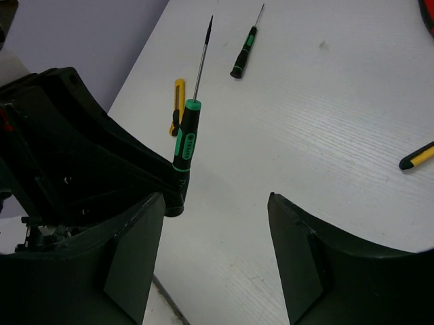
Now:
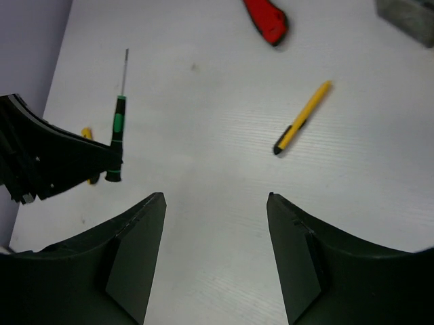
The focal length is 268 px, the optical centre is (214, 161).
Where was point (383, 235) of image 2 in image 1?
out of view
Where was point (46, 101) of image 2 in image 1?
[145, 41]
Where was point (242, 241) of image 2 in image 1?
hidden
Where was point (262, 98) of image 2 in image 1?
[402, 101]
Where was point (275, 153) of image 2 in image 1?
[402, 167]
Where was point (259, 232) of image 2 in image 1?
hidden
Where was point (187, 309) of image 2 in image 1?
[241, 289]
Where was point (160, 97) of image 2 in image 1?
[272, 68]
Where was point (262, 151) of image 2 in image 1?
[382, 159]
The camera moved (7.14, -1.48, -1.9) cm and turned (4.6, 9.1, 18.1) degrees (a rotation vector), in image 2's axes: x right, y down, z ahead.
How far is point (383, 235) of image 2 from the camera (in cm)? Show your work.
Match in image 1: out of view, so can't triangulate
Depth by eye ≈ 25.2 cm
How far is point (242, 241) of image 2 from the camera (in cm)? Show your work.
Match in image 1: hidden, so can't triangulate
Depth by eye ≈ 32.8 cm
